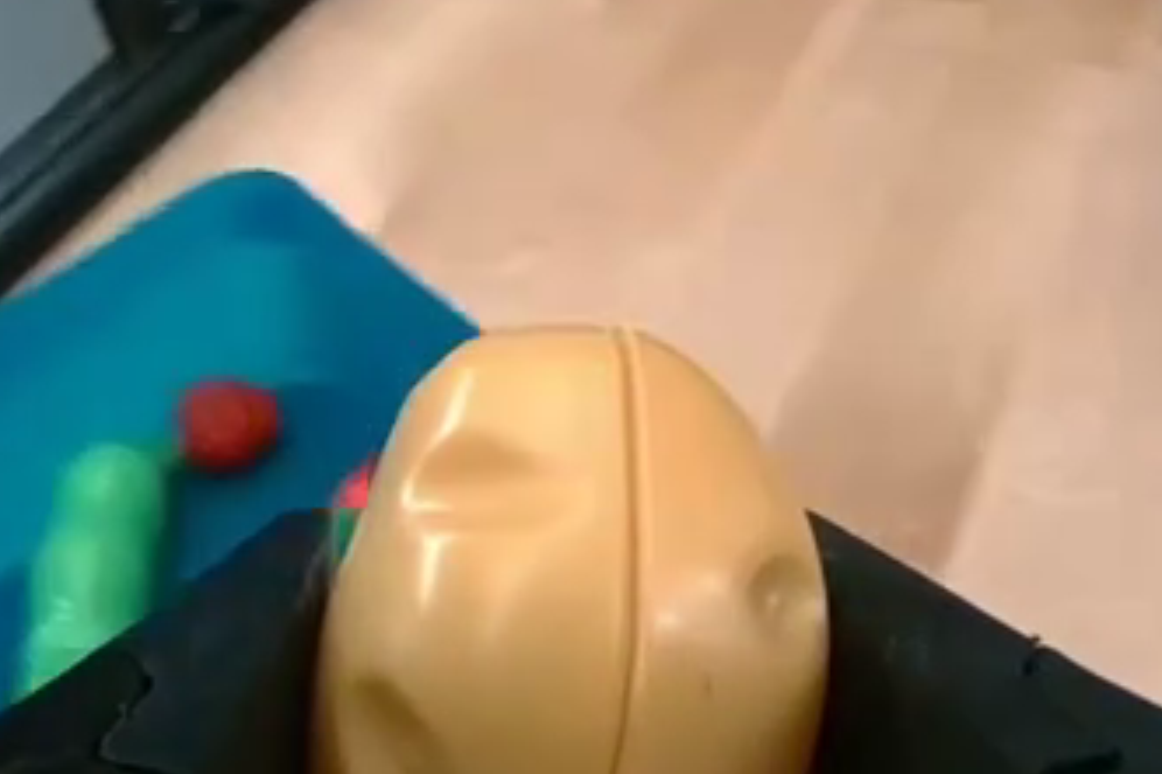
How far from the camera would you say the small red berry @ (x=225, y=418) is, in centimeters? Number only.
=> 29.6
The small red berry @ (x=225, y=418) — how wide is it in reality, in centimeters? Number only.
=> 2.5
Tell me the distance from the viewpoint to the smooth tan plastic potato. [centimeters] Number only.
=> 7.3
